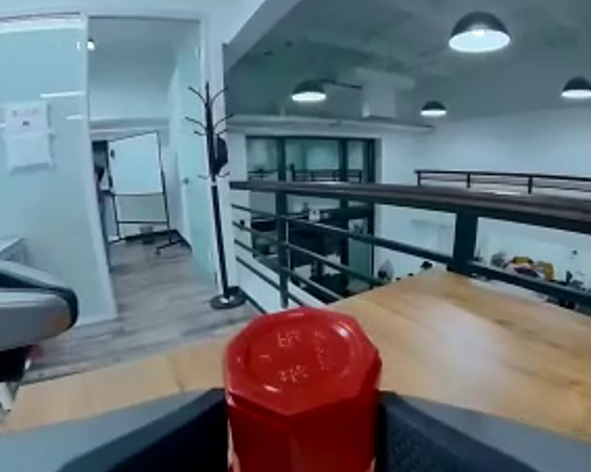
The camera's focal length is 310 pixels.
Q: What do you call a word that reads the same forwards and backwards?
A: A word that reads the same in both directions is called a palindrome.
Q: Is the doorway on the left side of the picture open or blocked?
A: Open
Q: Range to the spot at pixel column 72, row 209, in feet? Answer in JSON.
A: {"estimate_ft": 6.7}
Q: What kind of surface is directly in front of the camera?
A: It is a light brown wooden tabletop.
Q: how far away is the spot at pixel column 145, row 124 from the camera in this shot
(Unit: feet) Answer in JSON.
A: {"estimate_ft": 14.0}
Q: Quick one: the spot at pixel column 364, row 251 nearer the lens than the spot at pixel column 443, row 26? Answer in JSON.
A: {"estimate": false}
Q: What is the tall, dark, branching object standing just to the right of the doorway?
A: It is a coat rack.
